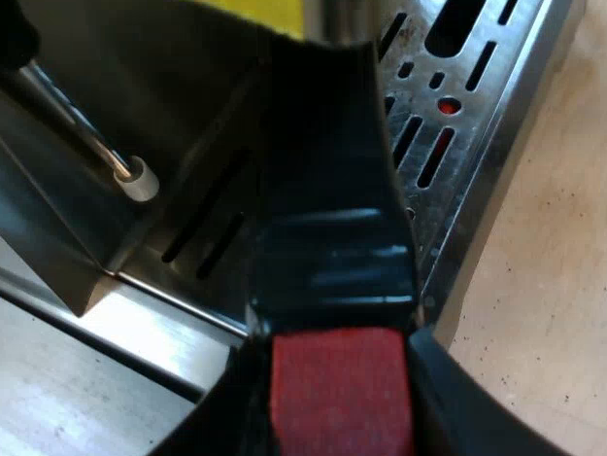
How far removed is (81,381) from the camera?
0.22 metres

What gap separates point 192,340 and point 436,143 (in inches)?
5.38

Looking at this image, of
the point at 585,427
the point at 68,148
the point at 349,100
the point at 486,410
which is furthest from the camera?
the point at 585,427

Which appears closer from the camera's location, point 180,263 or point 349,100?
point 349,100

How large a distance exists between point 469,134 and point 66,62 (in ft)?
0.56

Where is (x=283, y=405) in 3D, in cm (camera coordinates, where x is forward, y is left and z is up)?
(8.2, 0.3, -2.5)

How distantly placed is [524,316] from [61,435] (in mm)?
207

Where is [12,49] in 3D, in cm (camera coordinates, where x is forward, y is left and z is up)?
(14.4, 7.0, 4.3)

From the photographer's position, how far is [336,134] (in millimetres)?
99

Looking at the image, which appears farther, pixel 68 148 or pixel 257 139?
pixel 257 139

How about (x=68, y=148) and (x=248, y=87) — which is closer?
(x=68, y=148)

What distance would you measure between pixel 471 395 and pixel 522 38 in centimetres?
25.6

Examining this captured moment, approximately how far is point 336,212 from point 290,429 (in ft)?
0.11

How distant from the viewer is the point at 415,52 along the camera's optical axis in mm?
294

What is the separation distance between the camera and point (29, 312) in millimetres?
233

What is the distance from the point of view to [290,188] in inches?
3.66

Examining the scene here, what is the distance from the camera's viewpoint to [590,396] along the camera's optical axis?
0.26m

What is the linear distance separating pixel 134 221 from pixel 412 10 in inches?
7.11

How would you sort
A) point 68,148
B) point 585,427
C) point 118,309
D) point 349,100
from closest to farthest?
point 349,100, point 68,148, point 118,309, point 585,427

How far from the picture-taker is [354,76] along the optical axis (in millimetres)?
107

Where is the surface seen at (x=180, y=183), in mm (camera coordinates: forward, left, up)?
(255, 53, 19)

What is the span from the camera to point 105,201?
0.719 ft

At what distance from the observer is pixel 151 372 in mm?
219
